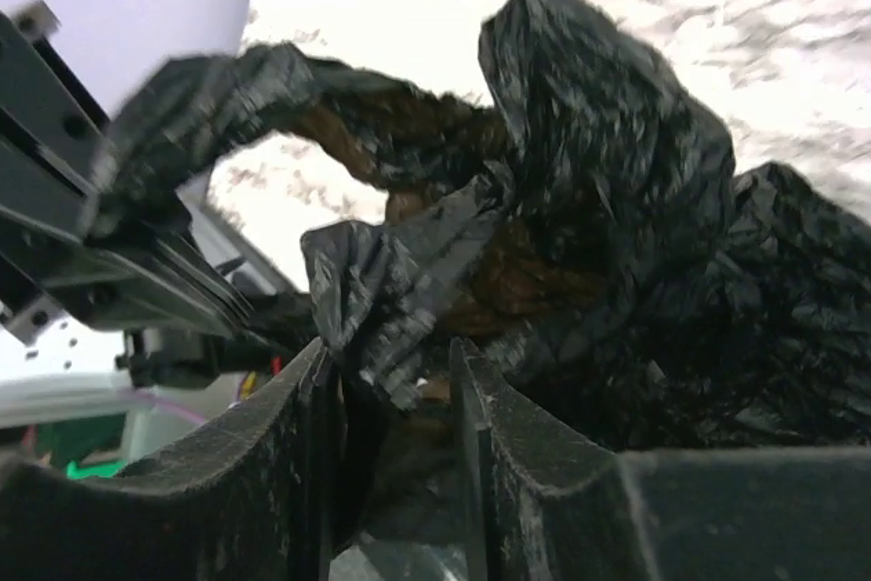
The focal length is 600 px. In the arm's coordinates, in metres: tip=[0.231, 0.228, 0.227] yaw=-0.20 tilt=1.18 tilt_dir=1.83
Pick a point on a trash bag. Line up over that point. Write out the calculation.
Trash bag: pixel (721, 359)
Going straight down, the gripper lands at: (727, 339)
Offset right in the image: about 0.026 m
Offset up in the image: about -0.007 m
Image right, in the arm's axes = (cos(yaw), sin(yaw)) = (cos(-0.20), sin(-0.20)) = (0.980, -0.199)
Image up, in the arm's axes = (-sin(yaw), cos(yaw)) = (0.199, 0.980)
Move = offset right * image right + offset up * image up = 0.026 * (0.980, -0.199) + (-0.007) * (0.199, 0.980) = (0.024, -0.012) m
Goal = tip + move = (0.231, 0.228) + (0.024, -0.012) = (0.255, 0.216) m
Length of the move = sqrt(0.024^2 + (-0.012)^2) = 0.027 m
Lined up before the move (within 0.02 m)? 0.027 >= 0.02, so no
